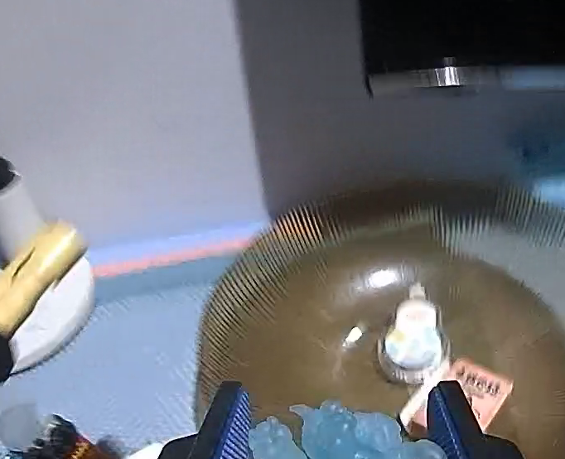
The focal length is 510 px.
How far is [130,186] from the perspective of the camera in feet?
1.579

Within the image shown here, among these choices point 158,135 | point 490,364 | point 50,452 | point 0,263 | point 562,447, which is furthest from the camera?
point 0,263

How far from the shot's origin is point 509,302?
357mm

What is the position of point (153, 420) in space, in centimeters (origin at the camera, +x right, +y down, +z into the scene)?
(-9.0, 12.8, 32.4)

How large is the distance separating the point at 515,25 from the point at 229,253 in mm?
300

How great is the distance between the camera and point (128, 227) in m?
0.507

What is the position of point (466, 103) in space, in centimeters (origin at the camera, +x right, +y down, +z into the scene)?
(16.7, -11.8, 43.9)

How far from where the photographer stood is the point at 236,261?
335 mm

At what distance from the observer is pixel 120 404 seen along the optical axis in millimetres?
339

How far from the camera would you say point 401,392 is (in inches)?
12.31

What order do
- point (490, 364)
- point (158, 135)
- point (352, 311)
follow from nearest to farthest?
point (490, 364) < point (352, 311) < point (158, 135)

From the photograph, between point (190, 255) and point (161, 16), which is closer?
point (161, 16)

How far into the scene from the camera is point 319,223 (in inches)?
14.81

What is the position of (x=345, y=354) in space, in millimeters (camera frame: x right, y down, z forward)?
(43, 86, 345)

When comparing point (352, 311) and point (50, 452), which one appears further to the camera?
point (352, 311)

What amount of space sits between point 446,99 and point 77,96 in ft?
1.092

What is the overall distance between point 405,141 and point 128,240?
0.293 m

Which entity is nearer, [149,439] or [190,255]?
[149,439]

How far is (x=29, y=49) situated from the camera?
0.398 metres

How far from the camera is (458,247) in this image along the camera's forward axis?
39.0 centimetres

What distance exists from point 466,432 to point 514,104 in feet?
1.372

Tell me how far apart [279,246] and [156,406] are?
142mm

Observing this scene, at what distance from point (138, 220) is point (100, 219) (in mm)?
41
